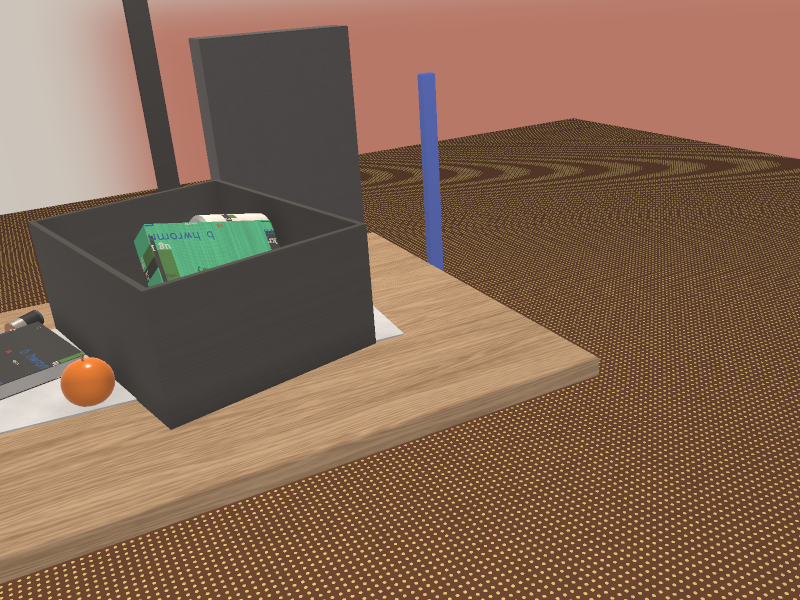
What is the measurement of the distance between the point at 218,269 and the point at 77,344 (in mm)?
353

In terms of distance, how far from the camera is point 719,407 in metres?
2.315

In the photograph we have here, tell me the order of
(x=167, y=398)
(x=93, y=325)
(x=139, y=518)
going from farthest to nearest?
(x=93, y=325) > (x=167, y=398) > (x=139, y=518)

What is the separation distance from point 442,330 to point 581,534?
1006 millimetres

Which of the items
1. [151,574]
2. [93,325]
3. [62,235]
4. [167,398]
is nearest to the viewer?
[167,398]

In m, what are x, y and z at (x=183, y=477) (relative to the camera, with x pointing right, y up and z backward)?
(-0.221, -0.181, -0.777)

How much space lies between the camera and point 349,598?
169.0cm

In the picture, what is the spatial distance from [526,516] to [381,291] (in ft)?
3.138

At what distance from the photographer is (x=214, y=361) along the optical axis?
2.881 feet

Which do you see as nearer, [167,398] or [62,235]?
[167,398]

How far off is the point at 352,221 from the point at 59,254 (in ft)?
1.284

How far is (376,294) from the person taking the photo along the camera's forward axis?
1200 millimetres

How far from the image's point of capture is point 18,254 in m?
4.187

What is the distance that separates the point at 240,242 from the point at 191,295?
177mm

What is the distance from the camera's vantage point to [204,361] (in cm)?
86.9

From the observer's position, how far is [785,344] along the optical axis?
104.84 inches

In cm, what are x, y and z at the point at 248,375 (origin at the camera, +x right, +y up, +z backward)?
(-18.2, -9.1, -91.4)

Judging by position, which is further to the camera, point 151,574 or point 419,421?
point 151,574

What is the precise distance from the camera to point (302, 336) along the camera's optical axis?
37.50 inches

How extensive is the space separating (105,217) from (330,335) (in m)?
0.426

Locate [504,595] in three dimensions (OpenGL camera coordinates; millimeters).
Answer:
(229, -648, -1670)

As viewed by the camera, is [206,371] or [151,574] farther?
[151,574]

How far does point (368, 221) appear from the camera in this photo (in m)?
4.350
